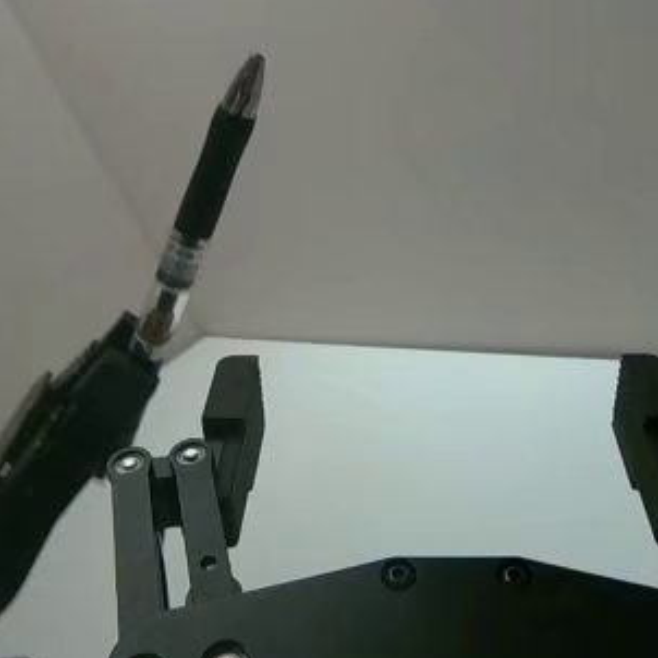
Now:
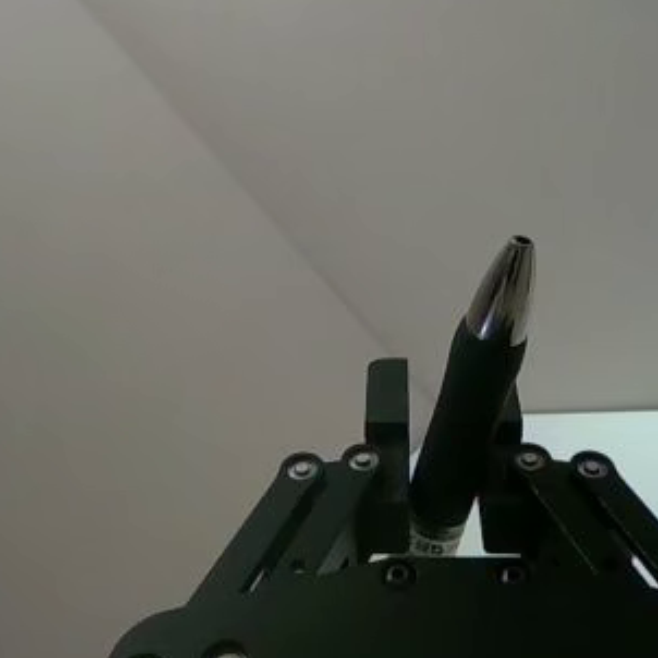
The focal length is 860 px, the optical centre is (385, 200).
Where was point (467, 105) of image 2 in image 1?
[289, 50]
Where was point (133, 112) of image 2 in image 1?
out of view
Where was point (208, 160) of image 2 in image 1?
[26, 44]
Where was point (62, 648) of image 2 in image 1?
out of view
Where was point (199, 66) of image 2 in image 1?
out of view
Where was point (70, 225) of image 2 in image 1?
out of view
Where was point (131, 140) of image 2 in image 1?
out of view
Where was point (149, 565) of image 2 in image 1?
out of view
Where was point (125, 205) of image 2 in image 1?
out of view
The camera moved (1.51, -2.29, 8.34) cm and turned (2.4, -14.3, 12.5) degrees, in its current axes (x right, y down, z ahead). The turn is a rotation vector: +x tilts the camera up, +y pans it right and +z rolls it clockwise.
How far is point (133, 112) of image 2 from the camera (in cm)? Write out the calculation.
Match in image 1: out of view, so can't triangulate
Estimated depth ≈ 84.1 cm
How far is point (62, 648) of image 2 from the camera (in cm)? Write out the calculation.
Match in image 1: out of view, so can't triangulate
Estimated depth ≈ 70.6 cm
